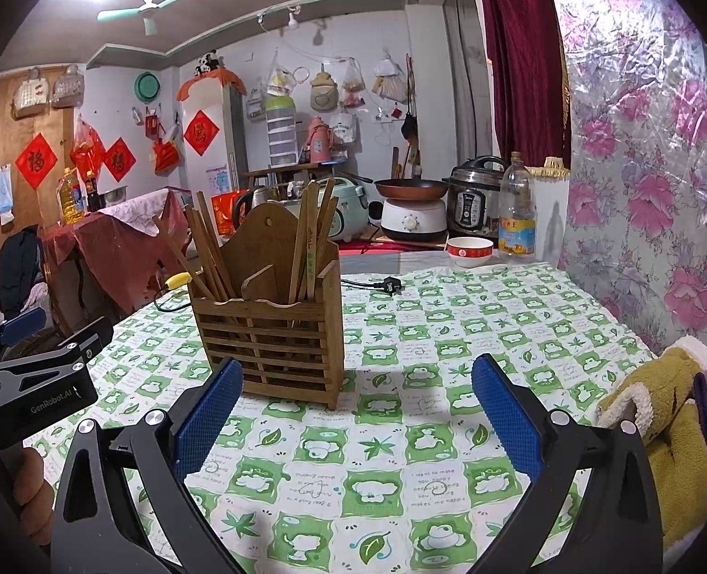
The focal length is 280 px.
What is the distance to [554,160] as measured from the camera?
494 mm

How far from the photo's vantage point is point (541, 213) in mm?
747

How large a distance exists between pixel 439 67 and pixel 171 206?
2.29m

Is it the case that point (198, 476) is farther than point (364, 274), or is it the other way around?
point (364, 274)

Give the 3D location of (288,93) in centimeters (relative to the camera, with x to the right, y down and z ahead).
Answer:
(-59.9, -174.9, 207.0)

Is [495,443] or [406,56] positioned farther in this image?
[406,56]

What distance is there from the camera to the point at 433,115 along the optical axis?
6.096ft

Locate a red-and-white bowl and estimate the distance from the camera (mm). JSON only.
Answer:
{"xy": [469, 251], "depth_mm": 620}

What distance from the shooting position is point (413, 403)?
26.3 centimetres

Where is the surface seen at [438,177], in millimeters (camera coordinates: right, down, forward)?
(683, -885, 2083)

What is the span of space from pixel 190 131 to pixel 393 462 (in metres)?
2.87

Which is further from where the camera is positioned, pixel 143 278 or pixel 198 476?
pixel 143 278

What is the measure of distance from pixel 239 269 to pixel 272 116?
6.909 feet

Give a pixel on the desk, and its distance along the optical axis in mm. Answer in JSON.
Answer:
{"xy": [403, 443], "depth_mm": 215}

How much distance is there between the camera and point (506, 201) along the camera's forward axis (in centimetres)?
64.6

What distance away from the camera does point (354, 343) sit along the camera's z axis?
0.38 meters

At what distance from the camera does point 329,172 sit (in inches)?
81.68

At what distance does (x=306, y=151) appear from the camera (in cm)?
205.0

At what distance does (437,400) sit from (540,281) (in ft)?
1.36
